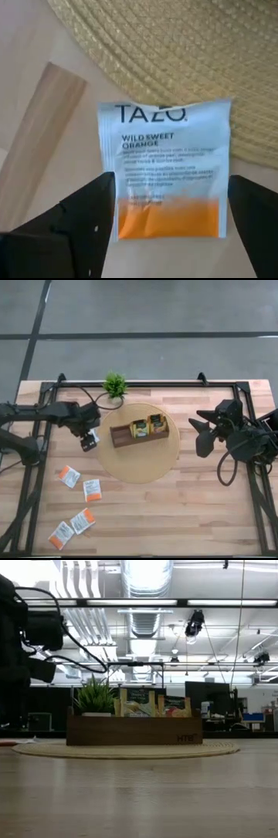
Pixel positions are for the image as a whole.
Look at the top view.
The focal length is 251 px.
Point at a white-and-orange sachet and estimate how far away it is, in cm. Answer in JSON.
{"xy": [164, 170], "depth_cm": 13.0}
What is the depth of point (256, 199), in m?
0.083
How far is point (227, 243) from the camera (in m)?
0.143
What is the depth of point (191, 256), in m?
0.144
